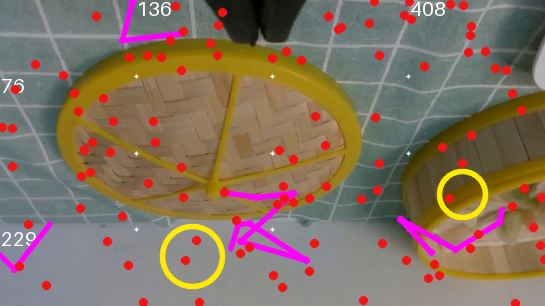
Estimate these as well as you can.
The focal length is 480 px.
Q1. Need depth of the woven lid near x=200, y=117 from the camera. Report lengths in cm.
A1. 36.3

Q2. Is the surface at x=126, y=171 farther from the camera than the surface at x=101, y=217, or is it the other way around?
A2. surface at x=101, y=217

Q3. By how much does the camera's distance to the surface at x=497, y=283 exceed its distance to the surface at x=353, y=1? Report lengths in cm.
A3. 23.7

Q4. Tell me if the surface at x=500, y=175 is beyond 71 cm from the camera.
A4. No.

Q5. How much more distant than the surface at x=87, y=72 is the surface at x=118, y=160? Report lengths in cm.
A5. 6.9

